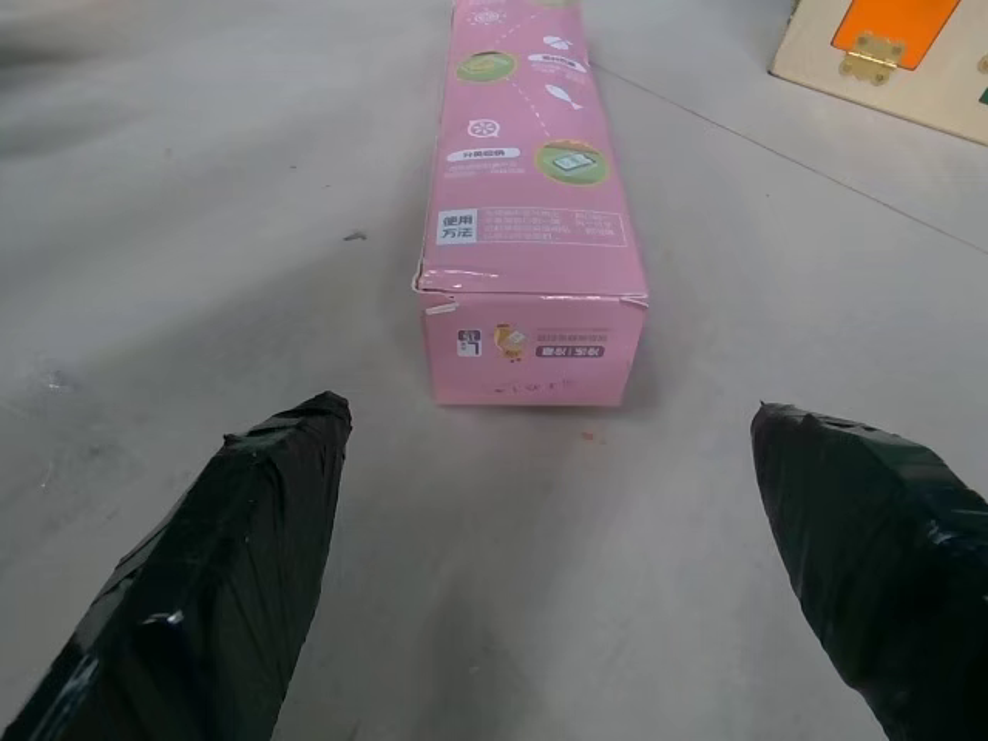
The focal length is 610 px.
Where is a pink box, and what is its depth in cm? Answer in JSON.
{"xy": [530, 281], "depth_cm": 14.2}
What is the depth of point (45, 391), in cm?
16.5
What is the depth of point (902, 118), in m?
0.329
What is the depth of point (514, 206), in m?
0.161
